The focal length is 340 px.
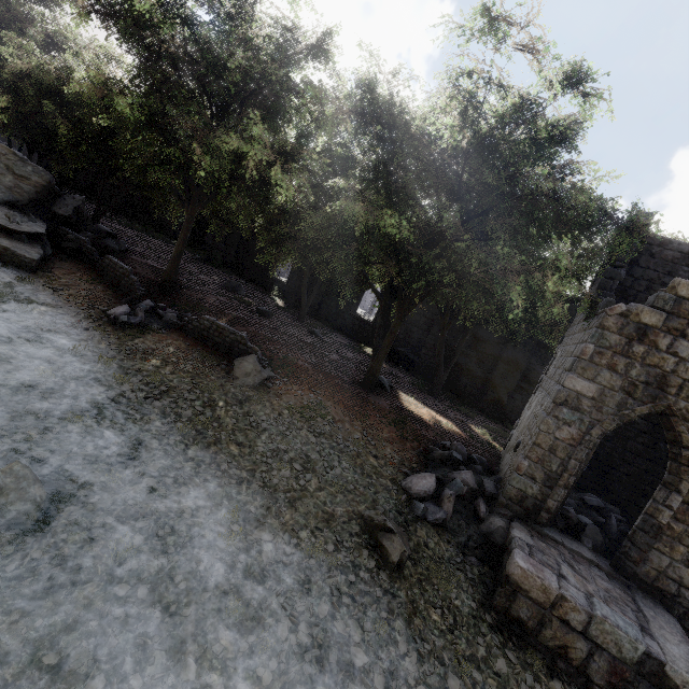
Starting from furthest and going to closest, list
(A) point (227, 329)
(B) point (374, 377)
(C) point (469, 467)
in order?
(B) point (374, 377)
(A) point (227, 329)
(C) point (469, 467)

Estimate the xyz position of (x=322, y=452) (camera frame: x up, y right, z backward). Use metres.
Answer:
(-2.98, -0.61, -9.49)

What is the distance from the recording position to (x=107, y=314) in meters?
11.5

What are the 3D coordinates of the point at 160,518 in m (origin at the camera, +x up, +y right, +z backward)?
(-3.15, -3.33, -6.24)

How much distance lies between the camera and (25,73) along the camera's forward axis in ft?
48.9

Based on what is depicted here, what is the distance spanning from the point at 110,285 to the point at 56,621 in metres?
12.2

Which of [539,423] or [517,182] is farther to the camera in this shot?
[517,182]

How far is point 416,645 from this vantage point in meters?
6.03

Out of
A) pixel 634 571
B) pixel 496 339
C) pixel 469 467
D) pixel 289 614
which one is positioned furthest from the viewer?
pixel 496 339

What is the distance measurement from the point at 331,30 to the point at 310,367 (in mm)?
12363

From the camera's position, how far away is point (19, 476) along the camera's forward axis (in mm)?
5484

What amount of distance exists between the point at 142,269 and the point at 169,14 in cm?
968

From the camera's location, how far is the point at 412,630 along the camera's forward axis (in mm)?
6215

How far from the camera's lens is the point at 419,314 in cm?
2412

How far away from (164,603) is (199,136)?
37.2 feet

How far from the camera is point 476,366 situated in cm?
2248

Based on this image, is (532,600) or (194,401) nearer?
(532,600)

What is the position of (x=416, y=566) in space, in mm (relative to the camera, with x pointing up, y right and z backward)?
(-4800, 1546, -7438)

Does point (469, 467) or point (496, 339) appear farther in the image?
point (496, 339)

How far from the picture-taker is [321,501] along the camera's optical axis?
8031mm

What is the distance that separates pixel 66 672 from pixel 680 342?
1225 cm

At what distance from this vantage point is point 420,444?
11484 mm

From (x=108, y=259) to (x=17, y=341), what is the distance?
5961 millimetres
